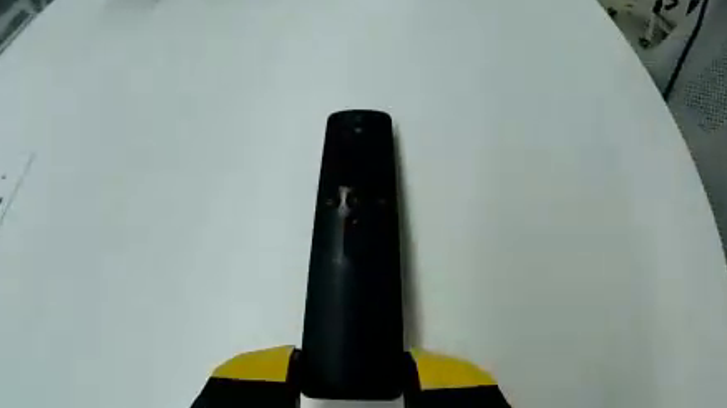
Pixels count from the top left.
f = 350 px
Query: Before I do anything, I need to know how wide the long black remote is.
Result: 0.033 m
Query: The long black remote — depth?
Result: 0.104 m
